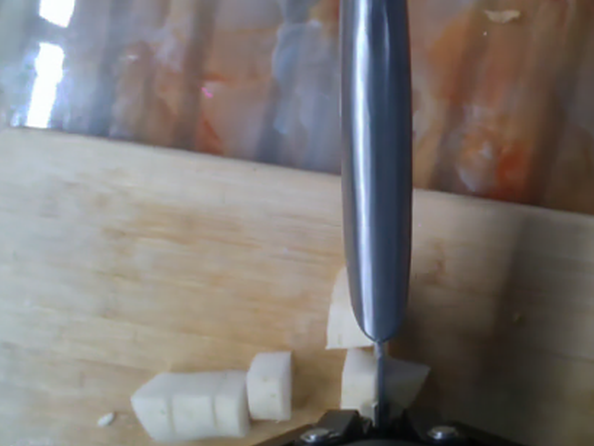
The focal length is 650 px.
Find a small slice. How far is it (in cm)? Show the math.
Location: (269, 369)
Edges: (269, 353), (269, 419)
Apparent span = 419 − 353 = 66 px
Real span ≈ 2.6 cm
Depth = focal length × real span ÷ apparent span = 650 × 2.6 ÷ 66 = 25.6 cm
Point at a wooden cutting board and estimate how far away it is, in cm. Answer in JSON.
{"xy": [166, 250], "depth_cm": 28.6}
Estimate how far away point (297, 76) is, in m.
0.289
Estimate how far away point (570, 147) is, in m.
0.279
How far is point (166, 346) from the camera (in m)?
0.291
